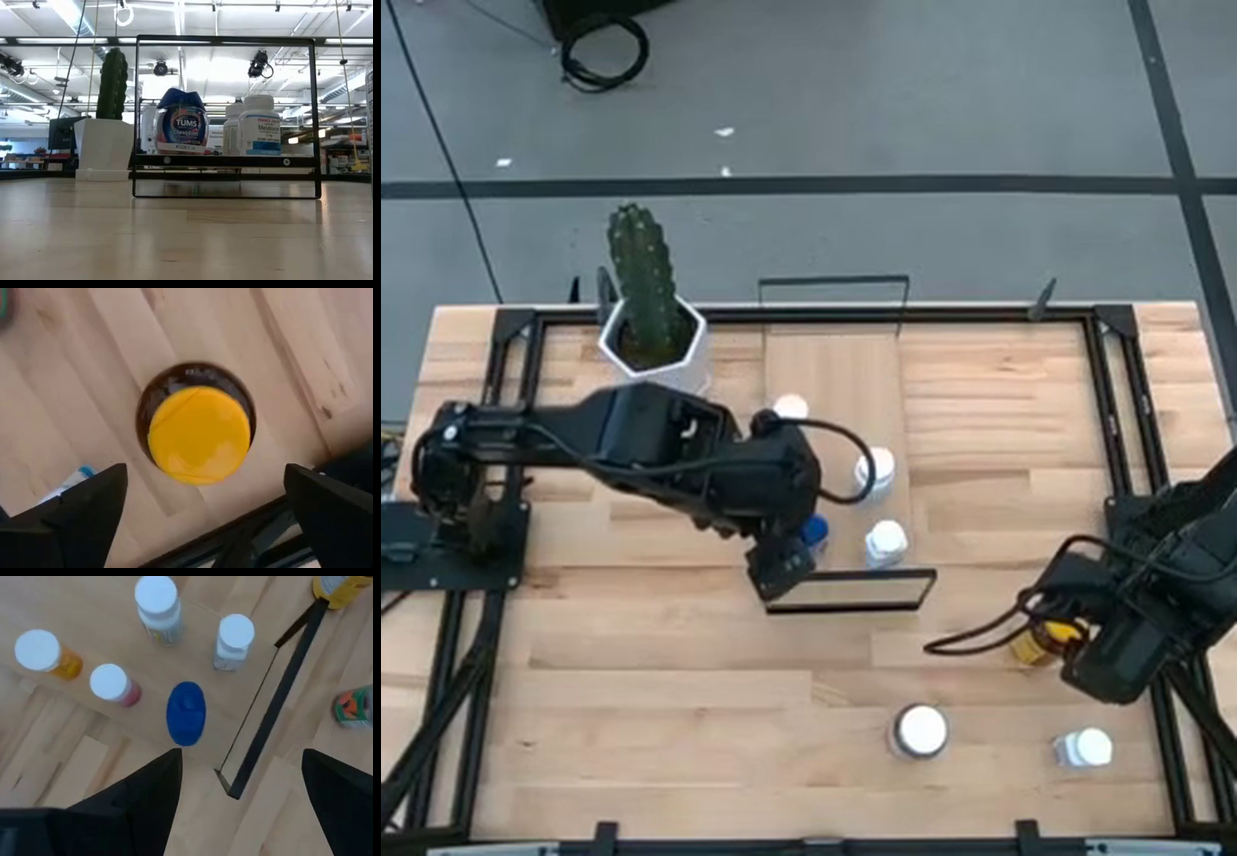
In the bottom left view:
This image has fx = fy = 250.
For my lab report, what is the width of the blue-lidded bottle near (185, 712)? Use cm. 4.0
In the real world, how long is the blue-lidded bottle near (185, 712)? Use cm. 6.9
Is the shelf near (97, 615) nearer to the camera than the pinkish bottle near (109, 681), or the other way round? pinkish bottle
